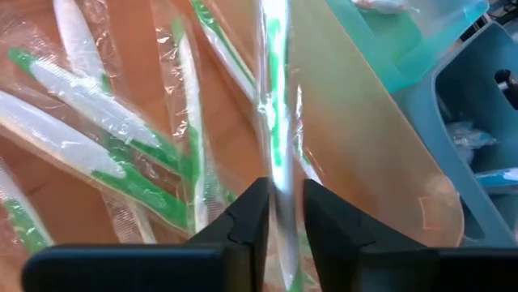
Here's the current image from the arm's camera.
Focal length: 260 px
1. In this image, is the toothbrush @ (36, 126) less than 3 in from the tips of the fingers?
no
